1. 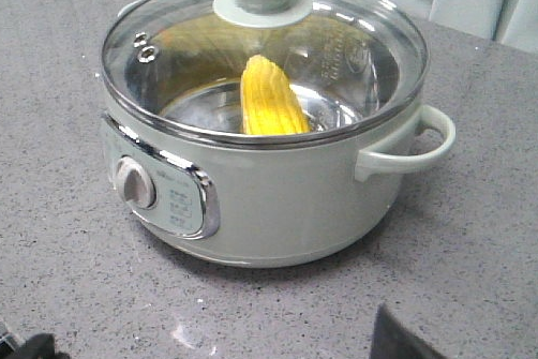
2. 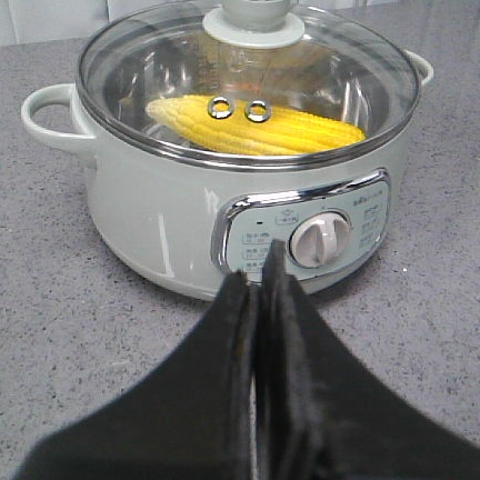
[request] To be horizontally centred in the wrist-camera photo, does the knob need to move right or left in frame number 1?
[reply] right
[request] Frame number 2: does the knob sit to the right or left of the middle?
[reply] right
